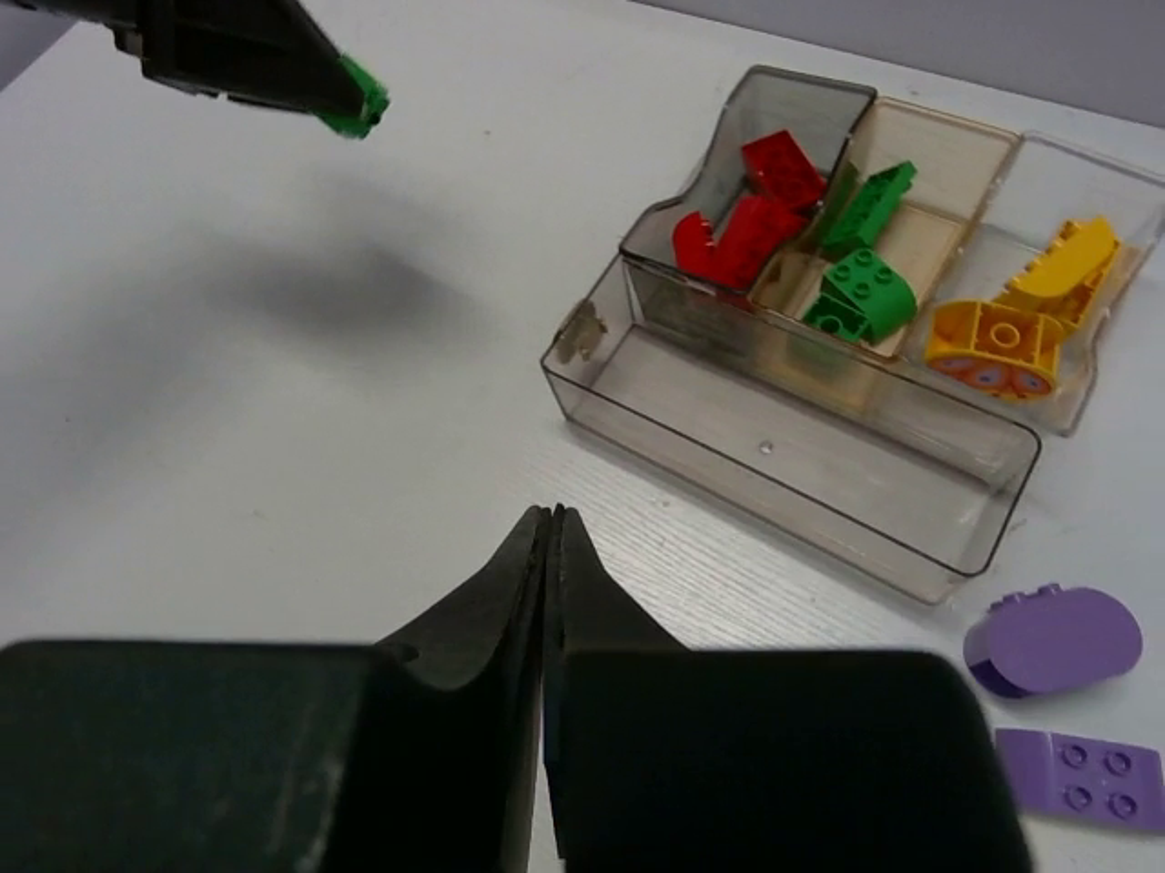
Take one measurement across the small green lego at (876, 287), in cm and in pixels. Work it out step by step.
Physical span: about 3.0 cm
Edge pixels: (855, 308), (894, 271)
Span in pixels = sqrt((894 - 855)^2 + (308 - 271)^2) = 54 px
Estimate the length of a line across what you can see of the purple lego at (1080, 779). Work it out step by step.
Physical span: about 3.1 cm
Edge pixels: (1075, 817), (1086, 739)
Span in pixels = sqrt((1086 - 1075)^2 + (817 - 739)^2) = 79 px
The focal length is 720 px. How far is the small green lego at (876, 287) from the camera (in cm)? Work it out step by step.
Distance = focal length * physical span / span in pixels = 720 * 3.0 / 54 = 40.0 cm
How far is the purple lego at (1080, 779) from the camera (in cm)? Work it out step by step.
Distance = focal length * physical span / span in pixels = 720 * 3.1 / 79 = 28.3 cm
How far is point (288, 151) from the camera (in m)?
0.572
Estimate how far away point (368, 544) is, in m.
0.415
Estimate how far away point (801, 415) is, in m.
0.401
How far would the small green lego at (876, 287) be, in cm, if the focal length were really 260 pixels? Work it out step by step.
Distance = focal length * physical span / span in pixels = 260 * 3.0 / 54 = 14.4 cm
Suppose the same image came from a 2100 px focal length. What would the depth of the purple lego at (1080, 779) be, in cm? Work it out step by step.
Distance = focal length * physical span / span in pixels = 2100 * 3.1 / 79 = 82.4 cm
